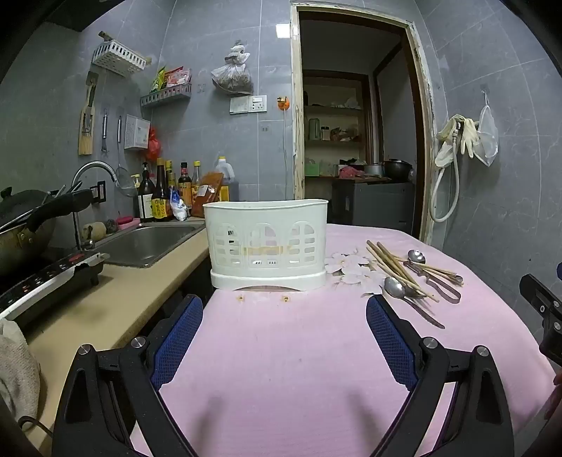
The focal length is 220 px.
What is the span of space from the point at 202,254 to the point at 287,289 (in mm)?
241

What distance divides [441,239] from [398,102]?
3.869 ft

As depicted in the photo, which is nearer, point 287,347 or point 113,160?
point 287,347

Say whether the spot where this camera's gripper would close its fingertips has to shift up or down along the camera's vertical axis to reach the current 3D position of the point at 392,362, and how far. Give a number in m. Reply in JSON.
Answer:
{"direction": "down", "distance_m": 0.019}

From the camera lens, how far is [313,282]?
31.7 cm

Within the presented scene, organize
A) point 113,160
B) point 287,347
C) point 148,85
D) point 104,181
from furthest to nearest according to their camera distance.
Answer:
point 148,85
point 113,160
point 104,181
point 287,347

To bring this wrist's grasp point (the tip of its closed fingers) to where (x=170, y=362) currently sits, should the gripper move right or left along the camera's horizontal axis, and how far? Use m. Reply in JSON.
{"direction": "left", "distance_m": 0.044}

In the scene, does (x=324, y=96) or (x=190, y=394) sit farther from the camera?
(x=324, y=96)

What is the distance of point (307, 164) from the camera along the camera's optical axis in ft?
6.67

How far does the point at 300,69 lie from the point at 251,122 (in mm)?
372

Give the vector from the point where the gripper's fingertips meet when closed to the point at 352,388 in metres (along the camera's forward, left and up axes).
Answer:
(0.008, -0.058, -0.090)

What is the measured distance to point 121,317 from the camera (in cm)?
21.5

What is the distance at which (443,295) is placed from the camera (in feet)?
0.85

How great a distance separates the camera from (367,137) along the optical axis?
194.4cm

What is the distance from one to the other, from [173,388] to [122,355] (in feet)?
0.40

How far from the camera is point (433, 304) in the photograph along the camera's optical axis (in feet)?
0.80

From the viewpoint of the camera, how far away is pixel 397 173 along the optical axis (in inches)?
51.75

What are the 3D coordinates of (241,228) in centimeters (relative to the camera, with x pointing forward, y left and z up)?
(29.1, 5.6, 1.2)

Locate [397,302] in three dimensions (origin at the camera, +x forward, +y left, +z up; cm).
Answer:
(26.8, -16.5, -9.3)

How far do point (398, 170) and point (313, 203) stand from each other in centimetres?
133.9

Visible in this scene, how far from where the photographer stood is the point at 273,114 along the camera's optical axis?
0.86 meters

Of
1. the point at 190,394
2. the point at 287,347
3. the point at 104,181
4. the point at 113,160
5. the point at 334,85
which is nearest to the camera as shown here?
the point at 190,394

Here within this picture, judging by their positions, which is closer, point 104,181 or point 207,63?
point 104,181

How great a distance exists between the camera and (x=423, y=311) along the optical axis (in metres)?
0.23

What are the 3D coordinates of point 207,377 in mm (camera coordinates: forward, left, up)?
(153, 66, -124)

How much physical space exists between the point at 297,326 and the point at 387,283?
16.7cm

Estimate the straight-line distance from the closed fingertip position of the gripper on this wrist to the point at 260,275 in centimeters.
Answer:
18.2
